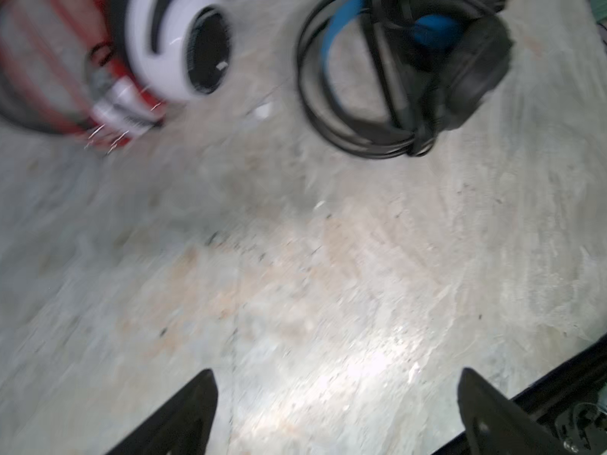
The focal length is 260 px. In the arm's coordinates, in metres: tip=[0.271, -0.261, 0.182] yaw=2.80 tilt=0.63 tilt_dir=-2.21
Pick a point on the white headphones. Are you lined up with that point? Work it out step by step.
White headphones: at (171, 36)
Where the gripper would land if it went straight down: (298, 309)
Offset right in the image ≈ -0.101 m
Offset up in the image ≈ 0.198 m
Image right, in the arm's axes = (cos(yaw), sin(yaw)) = (cos(2.80), sin(2.80)) = (-0.942, 0.335)
Image up, in the arm's axes = (-sin(yaw), cos(yaw)) = (-0.335, -0.942)
Move = offset right × image right + offset up × image up = -0.101 × (-0.942, 0.335) + 0.198 × (-0.335, -0.942) = (0.029, -0.220) m
New position = tip + move = (0.271, -0.261) + (0.029, -0.220) = (0.300, -0.481) m
Length of the move = √(0.029² + (-0.220)²) = 0.222 m
Lined up (within 0.02 m)? 0.222 ≥ 0.02, so no
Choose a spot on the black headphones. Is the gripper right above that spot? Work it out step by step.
Black headphones: at (469, 55)
Where the gripper would land if it went straight down: (298, 309)
Offset right in the image ≈ 0.148 m
Offset up in the image ≈ 0.222 m
Image right, in the arm's axes = (cos(yaw), sin(yaw)) = (cos(2.80), sin(2.80)) = (-0.942, 0.335)
Image up, in the arm's axes = (-sin(yaw), cos(yaw)) = (-0.335, -0.942)
Move = offset right × image right + offset up × image up = 0.148 × (-0.942, 0.335) + 0.222 × (-0.335, -0.942) = (-0.214, -0.160) m
New position = tip + move = (0.271, -0.261) + (-0.214, -0.160) = (0.057, -0.421) m
Length of the move = √((-0.214)² + (-0.160)²) = 0.267 m
Lined up (within 0.02 m)? 0.267 ≥ 0.02, so no
